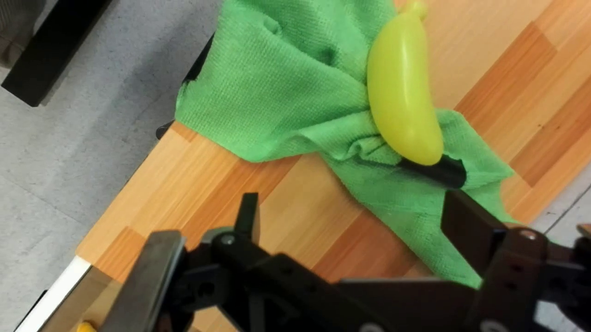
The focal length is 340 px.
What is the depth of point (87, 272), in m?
0.251
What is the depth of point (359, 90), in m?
0.195
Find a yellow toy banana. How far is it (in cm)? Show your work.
Location: (404, 87)
Edge pixels: (393, 18), (410, 160)
Size in pixels = √((410 - 393)² + (160 - 18)²) = 143 px
Real size ≈ 8.1 cm
Distance = focal length × real size / size in pixels = 340 × 8.1 / 143 = 19.3 cm
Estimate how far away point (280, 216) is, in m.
0.234
